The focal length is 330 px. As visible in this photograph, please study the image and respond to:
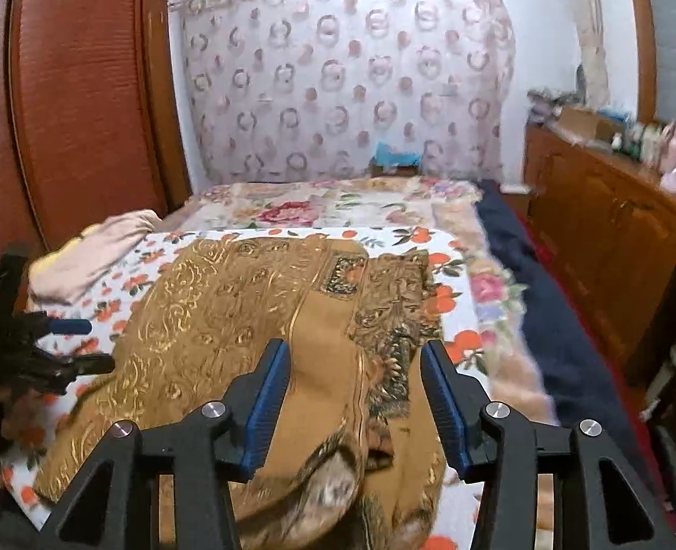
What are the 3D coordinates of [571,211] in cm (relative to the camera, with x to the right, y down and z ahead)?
(110.2, -29.5, 129.0)

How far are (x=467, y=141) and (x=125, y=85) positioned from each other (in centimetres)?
185.0

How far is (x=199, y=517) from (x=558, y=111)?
6.475 ft

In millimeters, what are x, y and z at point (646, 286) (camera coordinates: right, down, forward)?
(1052, 53, 786)

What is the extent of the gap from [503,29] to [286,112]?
4.722 feet

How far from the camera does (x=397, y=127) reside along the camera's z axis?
6.040ft

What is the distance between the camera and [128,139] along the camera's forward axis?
3.618ft

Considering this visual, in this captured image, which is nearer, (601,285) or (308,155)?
(601,285)

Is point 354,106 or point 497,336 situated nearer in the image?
point 497,336

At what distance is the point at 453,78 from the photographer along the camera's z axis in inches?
64.15

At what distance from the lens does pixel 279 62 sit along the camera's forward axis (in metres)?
1.722

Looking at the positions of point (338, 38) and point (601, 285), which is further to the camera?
point (338, 38)

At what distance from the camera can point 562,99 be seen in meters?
1.375

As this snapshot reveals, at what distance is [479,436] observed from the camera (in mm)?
71

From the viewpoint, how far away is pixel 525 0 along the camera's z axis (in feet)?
4.154

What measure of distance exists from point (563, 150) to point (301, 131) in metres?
1.507

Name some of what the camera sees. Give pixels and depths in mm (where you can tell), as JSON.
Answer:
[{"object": "wooden dresser", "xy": [622, 231], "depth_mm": 911}, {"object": "dark blue blanket", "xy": [532, 284], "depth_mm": 693}, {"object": "red-brown wardrobe", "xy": [66, 88]}]

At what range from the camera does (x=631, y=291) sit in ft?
2.872
